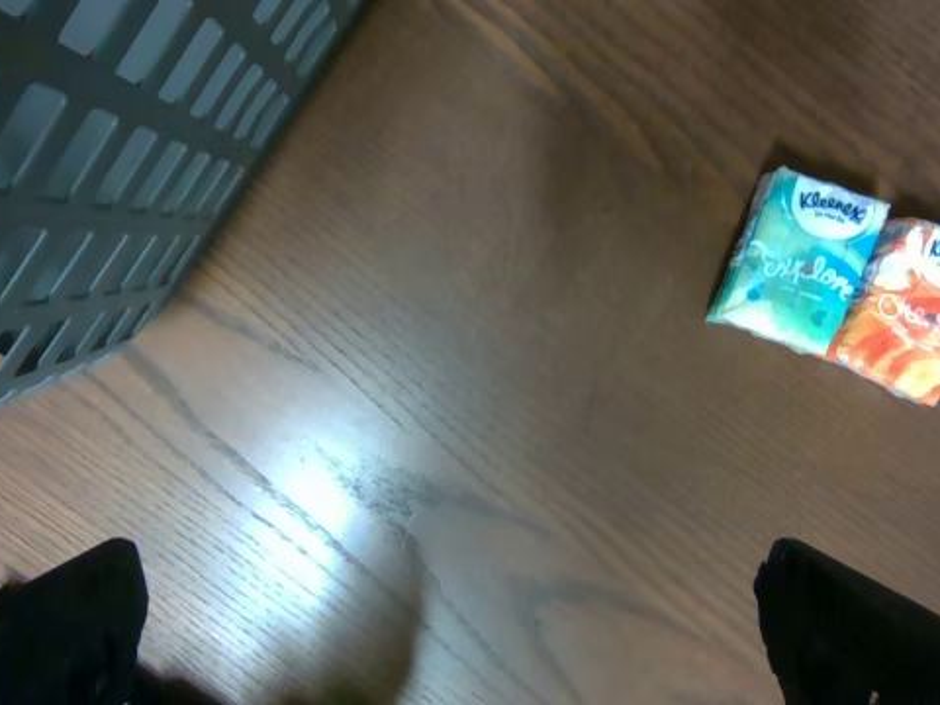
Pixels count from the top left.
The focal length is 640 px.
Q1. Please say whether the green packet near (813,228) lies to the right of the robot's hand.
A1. Yes.

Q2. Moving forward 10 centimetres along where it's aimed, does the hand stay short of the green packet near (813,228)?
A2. Yes.

